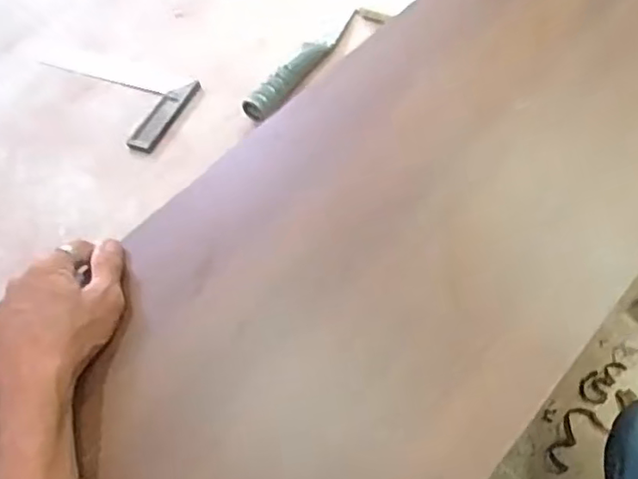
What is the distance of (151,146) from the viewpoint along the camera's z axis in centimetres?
61.9

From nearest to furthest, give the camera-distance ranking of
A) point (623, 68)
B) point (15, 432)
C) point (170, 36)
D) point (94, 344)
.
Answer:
point (15, 432) → point (94, 344) → point (623, 68) → point (170, 36)

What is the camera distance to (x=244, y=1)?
0.722 m

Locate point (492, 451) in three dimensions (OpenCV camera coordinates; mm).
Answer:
(109, 133, 335)

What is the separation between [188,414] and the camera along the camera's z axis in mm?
361

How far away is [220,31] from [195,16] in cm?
3.9

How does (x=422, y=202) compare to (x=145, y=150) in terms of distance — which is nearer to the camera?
(x=422, y=202)

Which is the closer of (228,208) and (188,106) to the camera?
(228,208)

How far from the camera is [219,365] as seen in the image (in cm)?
37.9

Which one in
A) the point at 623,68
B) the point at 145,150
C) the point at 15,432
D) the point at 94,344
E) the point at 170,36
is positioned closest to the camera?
the point at 15,432

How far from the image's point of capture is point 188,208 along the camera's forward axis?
1.620 ft

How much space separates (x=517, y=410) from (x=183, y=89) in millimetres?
487

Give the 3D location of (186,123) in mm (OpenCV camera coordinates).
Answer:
(-134, -117, 632)

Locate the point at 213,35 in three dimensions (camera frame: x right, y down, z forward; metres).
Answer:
(-0.114, -0.225, 0.694)

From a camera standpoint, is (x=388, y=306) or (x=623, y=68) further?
(x=623, y=68)

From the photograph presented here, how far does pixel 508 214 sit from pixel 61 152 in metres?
0.457

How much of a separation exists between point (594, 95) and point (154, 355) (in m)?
0.401

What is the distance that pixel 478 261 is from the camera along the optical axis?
402 mm

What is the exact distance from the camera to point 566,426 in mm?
713

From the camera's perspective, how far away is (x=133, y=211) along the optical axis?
0.569 m

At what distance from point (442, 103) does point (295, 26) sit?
255 millimetres

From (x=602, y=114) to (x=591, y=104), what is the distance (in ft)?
0.042

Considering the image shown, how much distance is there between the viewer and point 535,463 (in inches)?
28.09
